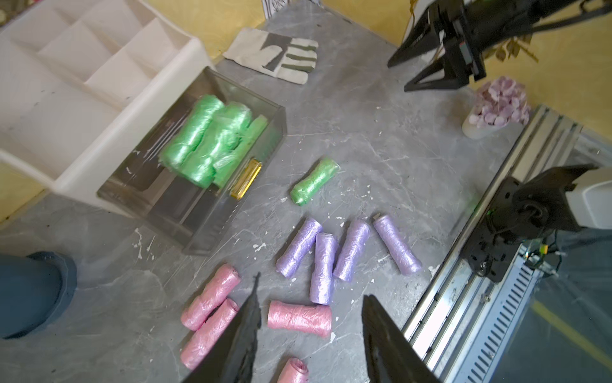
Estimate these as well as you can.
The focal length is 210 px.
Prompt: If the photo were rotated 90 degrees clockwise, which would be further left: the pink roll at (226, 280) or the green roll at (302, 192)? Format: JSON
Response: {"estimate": "the pink roll"}

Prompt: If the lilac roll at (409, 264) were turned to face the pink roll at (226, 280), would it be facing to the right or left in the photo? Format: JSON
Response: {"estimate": "left"}

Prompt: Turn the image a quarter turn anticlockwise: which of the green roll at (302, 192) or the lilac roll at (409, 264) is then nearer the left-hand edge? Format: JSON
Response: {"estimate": "the green roll"}

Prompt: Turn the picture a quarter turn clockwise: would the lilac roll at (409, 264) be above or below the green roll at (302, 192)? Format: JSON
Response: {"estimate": "below"}

